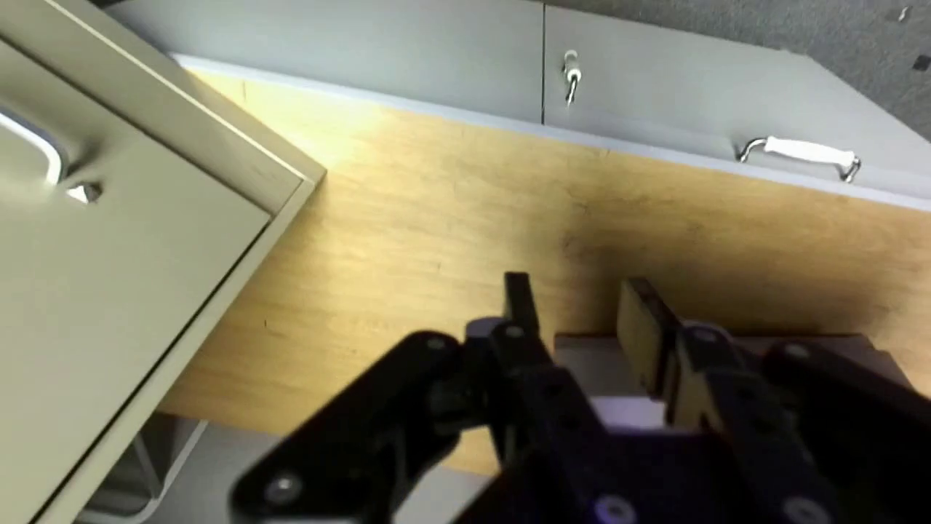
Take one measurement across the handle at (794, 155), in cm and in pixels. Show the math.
Actual size ≈ 14.1 cm
Edge pixels: (744, 146), (859, 168)
Size in the image = sqrt((859 - 744)^2 + (168 - 146)^2) = 117 px
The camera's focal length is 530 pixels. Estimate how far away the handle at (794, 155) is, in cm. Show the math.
Distance = focal length * actual size / size in the image = 530 * 14.1 / 117 = 63.9 cm
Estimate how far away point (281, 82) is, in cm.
49.0
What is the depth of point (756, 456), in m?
0.08
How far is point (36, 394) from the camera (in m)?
0.32
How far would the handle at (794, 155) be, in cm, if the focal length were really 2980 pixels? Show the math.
Distance = focal length * actual size / size in the image = 2980 * 14.1 / 117 = 359.1 cm
